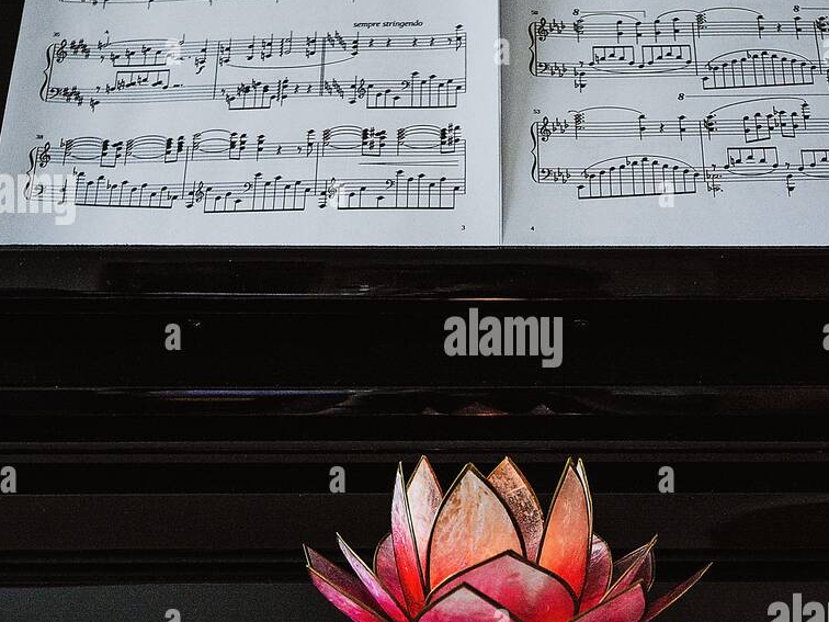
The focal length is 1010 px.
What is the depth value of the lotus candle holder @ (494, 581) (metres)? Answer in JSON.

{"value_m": 0.286}

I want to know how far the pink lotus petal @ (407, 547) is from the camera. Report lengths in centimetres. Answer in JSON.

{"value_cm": 30.5}

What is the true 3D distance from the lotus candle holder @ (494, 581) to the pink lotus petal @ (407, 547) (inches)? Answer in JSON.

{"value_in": 1.3}

